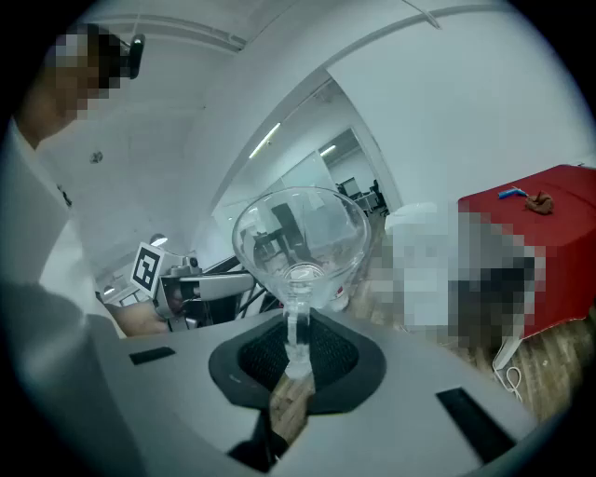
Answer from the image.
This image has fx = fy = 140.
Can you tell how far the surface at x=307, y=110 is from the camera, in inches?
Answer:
I'd estimate 95.1 in.
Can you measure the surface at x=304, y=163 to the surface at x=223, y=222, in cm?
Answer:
Looks like 256.5 cm.
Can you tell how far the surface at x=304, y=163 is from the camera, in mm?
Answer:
The camera is 3143 mm from the surface at x=304, y=163.
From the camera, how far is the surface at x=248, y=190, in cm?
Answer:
Approximately 399.4 cm.
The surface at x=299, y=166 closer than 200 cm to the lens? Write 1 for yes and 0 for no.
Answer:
0
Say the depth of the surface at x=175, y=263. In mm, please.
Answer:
The surface at x=175, y=263 sits about 190 mm away.
